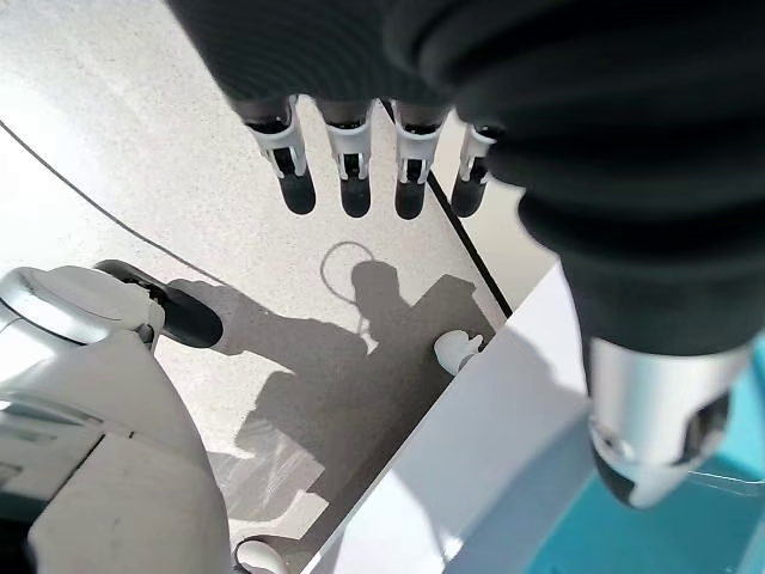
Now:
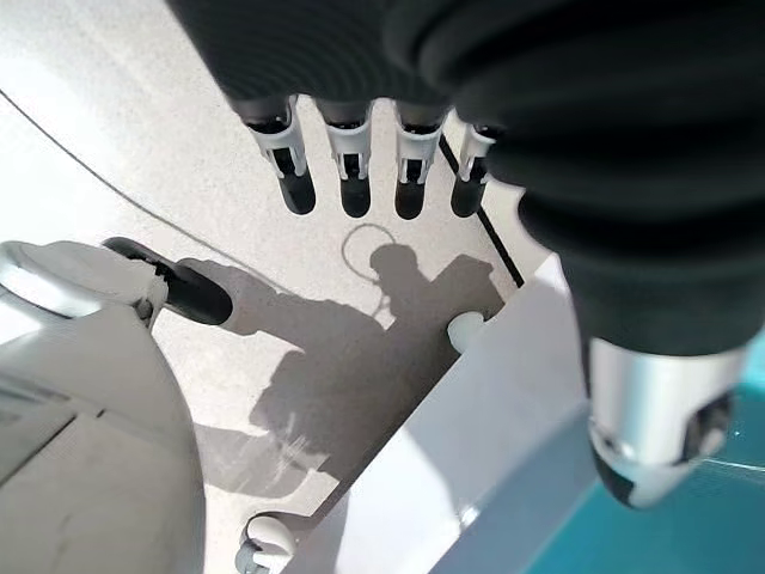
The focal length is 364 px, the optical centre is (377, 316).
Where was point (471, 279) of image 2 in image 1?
[455, 298]
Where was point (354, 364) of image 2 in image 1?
[343, 383]
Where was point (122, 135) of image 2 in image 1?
[118, 163]
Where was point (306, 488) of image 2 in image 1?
[295, 510]
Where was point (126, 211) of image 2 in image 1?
[119, 236]
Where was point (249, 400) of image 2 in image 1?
[238, 421]
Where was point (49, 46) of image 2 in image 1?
[47, 77]
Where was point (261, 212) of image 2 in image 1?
[253, 236]
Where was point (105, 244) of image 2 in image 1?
[99, 267]
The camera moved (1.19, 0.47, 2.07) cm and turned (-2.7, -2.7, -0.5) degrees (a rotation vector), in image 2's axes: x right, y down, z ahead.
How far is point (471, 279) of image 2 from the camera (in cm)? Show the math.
Same point in image 1: (455, 298)
Lens distortion: small
Without the rotation = (455, 298) rotated by (2.7, 2.7, 0.5) degrees = (474, 281)
Shift in x = 474 - 471 = 3 px, too small to triangulate
Estimated depth ~ 81.0 cm
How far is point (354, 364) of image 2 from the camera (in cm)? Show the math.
Same point in image 1: (343, 383)
Lens distortion: small
Without the rotation = (343, 383) rotated by (2.7, 2.7, 0.5) degrees = (360, 365)
Shift in x = 360 - 354 = 6 px, too small to triangulate
Estimated depth ~ 75.4 cm
